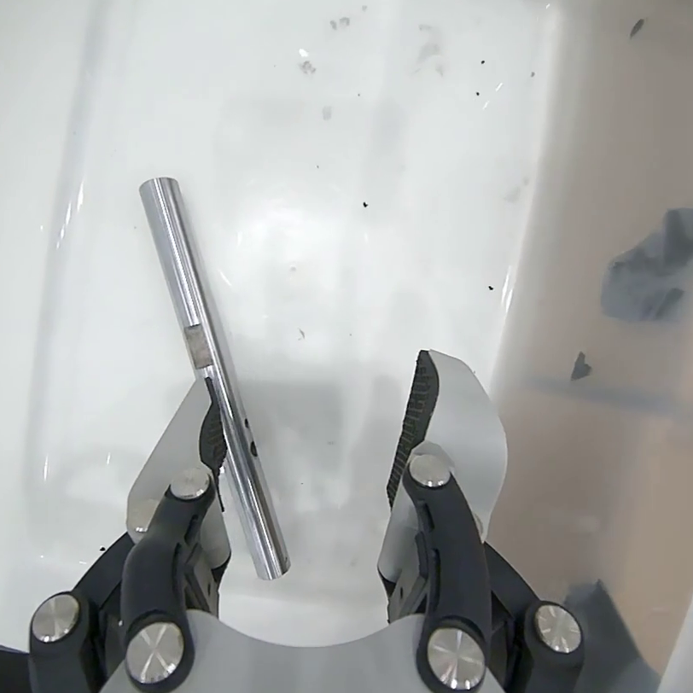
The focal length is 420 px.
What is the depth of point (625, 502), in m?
0.099
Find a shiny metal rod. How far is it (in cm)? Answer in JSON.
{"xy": [161, 195], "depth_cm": 14.6}
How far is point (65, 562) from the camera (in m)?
0.163
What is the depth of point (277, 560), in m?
0.165
